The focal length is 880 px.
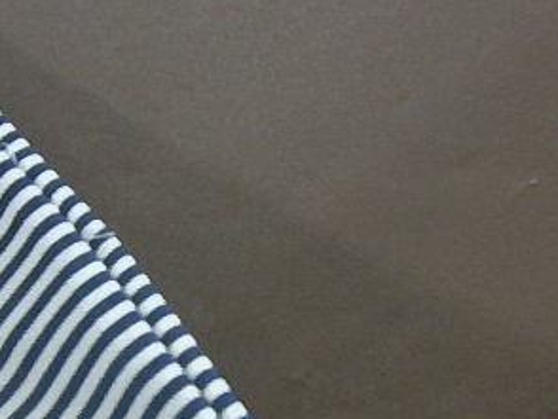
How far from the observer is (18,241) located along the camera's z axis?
207mm

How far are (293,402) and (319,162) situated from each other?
0.061m

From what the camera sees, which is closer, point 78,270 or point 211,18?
point 78,270

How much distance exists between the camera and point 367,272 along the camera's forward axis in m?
0.219

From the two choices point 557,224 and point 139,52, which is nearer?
point 557,224

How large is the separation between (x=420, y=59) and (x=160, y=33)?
0.070 metres

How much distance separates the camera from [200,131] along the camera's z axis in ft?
0.765

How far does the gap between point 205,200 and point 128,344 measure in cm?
5.1

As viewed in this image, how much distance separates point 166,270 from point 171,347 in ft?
0.133

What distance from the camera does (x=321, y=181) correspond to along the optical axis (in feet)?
0.738

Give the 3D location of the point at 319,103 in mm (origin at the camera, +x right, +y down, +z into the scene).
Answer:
(11, -28, 228)

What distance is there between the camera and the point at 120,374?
19.2cm

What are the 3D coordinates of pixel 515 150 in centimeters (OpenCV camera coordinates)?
(5.9, -1.5, 21.6)

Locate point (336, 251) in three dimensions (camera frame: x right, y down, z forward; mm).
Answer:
(15, 11, 221)

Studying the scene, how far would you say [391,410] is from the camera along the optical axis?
0.213 m

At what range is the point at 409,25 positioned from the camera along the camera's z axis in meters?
0.227

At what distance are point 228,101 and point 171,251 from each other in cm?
4.2

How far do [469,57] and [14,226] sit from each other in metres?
0.118

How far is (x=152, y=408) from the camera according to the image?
18.8cm

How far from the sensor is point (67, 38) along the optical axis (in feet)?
0.803
